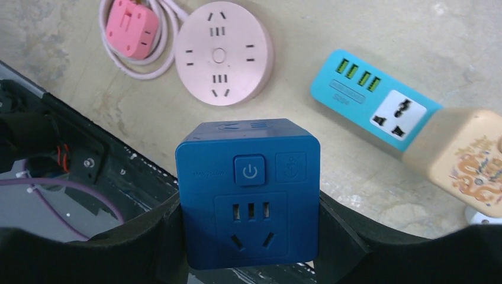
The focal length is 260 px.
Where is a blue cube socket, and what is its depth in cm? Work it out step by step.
Location: (248, 161)
Endpoints: (180, 197), (319, 188)
Span in the image = √((319 - 180)² + (197 - 188)²) = 139 px
Real span ≈ 5.7 cm
Distance from the camera = focal length × real span / span in the image = 260 × 5.7 / 139 = 10.7 cm
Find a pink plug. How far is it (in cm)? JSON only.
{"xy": [133, 20], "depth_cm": 27.5}
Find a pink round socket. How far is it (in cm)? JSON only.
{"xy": [224, 52], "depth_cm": 25.5}
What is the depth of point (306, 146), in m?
0.103
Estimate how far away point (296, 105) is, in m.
0.274
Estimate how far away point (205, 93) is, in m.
0.269
